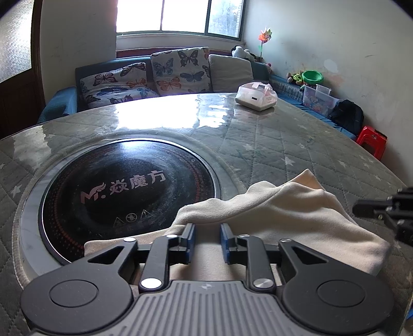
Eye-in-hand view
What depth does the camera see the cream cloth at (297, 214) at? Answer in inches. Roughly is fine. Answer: Around 7 in
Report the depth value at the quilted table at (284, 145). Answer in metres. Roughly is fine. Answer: Around 0.34 m
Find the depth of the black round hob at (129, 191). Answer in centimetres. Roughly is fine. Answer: Around 22 cm
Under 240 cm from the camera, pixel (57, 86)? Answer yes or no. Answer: Yes
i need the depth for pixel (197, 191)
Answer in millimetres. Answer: Around 226 mm
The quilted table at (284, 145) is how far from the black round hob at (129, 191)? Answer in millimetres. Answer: Around 280 mm
